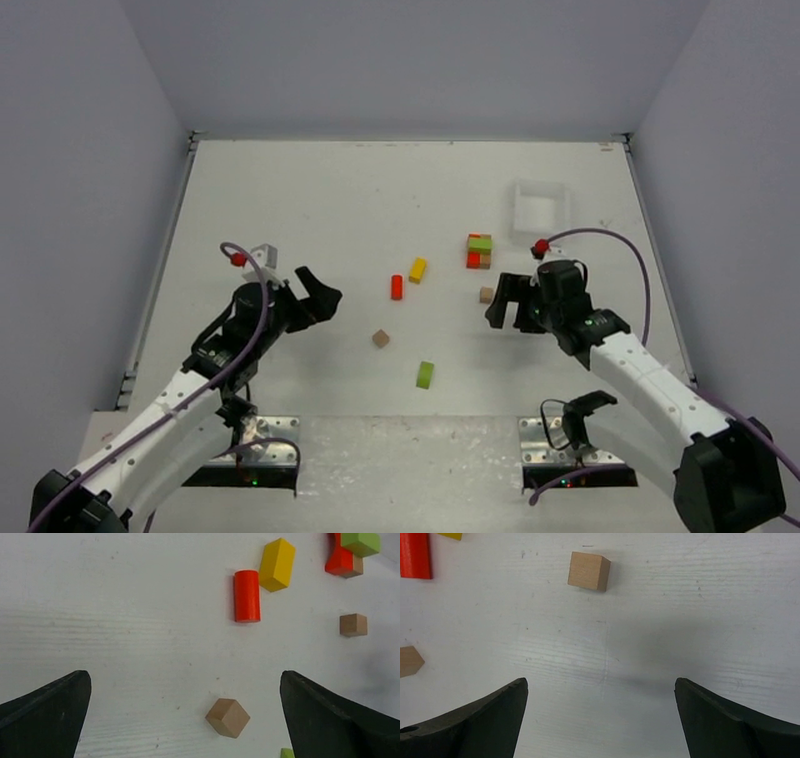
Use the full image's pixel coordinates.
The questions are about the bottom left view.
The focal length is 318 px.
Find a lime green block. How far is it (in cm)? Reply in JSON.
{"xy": [359, 538], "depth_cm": 39.7}
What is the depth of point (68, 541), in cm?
24.0
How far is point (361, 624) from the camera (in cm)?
42.0
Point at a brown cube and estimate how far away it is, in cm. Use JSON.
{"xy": [227, 718], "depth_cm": 27.7}
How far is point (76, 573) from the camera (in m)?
0.241
